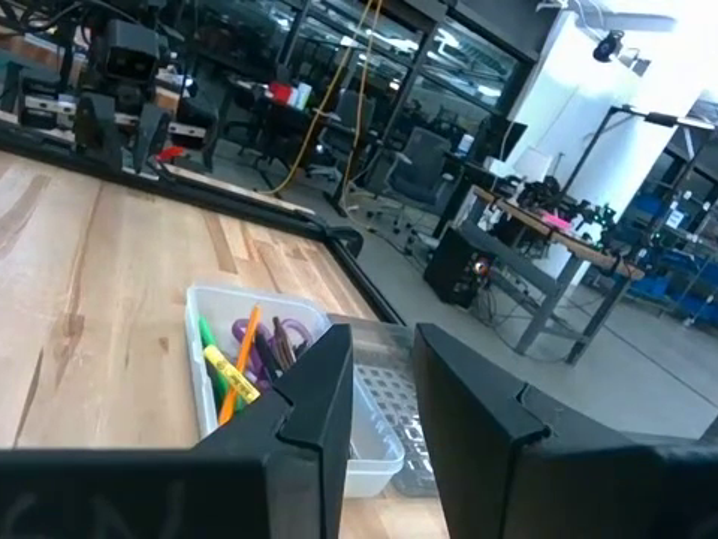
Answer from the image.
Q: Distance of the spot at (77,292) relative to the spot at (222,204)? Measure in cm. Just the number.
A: 35.5
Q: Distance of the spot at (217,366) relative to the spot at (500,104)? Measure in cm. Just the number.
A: 521.3
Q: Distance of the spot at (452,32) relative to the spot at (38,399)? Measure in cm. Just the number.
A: 516.0
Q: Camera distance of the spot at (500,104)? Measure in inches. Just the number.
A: 197.0
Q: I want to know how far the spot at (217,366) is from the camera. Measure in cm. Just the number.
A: 34.6
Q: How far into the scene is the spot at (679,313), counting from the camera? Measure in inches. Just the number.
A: 201.9
